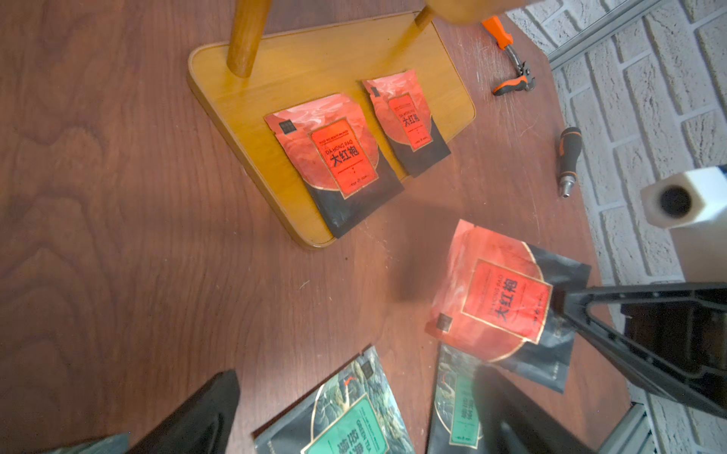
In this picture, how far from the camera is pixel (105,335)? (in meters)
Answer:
Roughly 0.116 m from the viewpoint.
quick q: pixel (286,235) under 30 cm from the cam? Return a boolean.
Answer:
true
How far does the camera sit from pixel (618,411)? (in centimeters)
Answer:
About 42.8 cm from the camera.
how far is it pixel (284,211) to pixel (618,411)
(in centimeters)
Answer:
Around 62.8 cm.
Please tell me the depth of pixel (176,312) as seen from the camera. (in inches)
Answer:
It's 5.2 in away.
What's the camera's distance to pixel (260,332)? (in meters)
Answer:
Pixel (260,332) sits about 0.151 m away.
